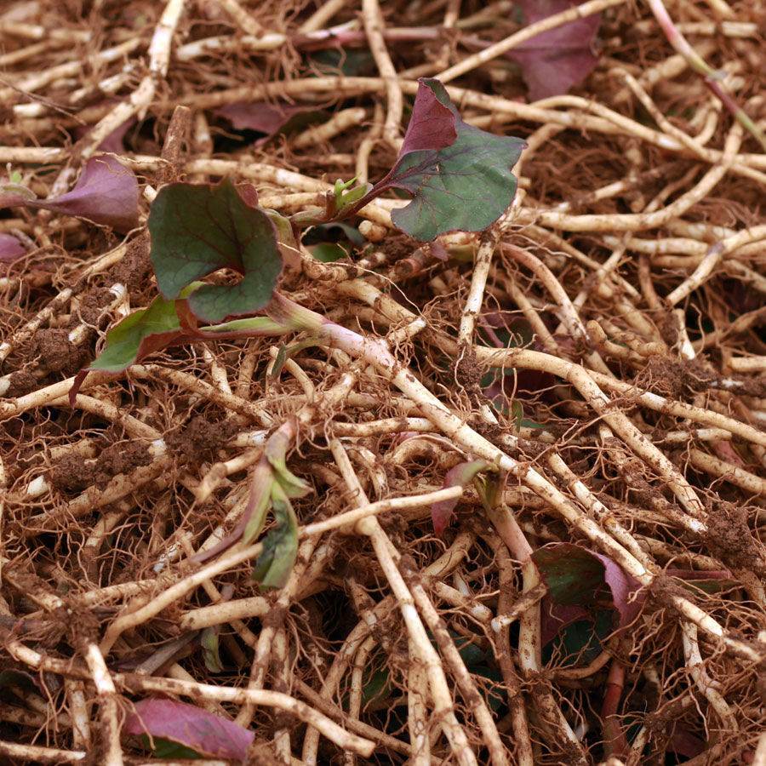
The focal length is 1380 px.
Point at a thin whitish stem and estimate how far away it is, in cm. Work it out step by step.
Position in the image: (249, 699)
Edge pixels: (117, 673), (372, 742)
Size in pixels = √((372 - 117)² + (742 - 673)²) = 264 px
Real size ≈ 5.1 cm
Distance from the camera = focal length · real size / size in pixels = 1380 · 5.1 / 264 = 26.7 cm
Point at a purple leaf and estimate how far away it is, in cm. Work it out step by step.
Position in the image: (448, 170)
Edge pixels: (443, 85), (446, 231)
Size in pixels = √((446 - 443)² + (231 - 85)²) = 146 px
Real size ≈ 3.2 cm
Distance from the camera = focal length · real size / size in pixels = 1380 · 3.2 / 146 = 30.2 cm
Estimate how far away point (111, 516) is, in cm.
30.1
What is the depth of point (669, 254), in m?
0.359
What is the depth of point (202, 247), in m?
0.276
